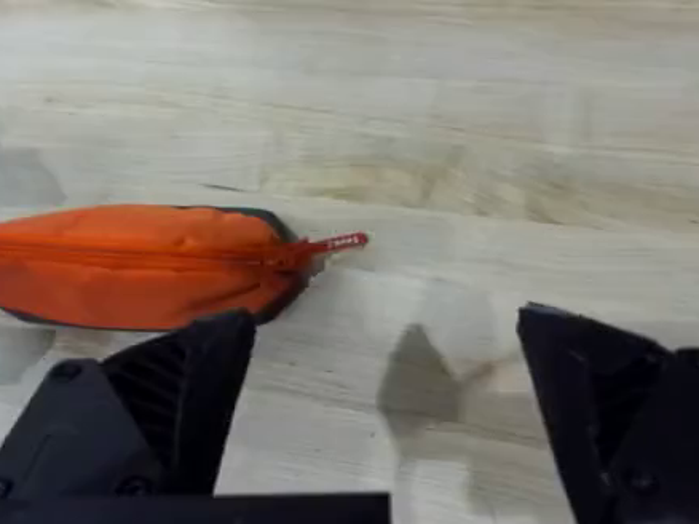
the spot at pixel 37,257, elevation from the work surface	9.1 centimetres.
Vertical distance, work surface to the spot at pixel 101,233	9.0 centimetres.
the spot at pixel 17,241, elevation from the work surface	9.4 centimetres.
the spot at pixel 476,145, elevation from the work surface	0.0 centimetres.
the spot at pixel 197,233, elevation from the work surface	7.6 centimetres.
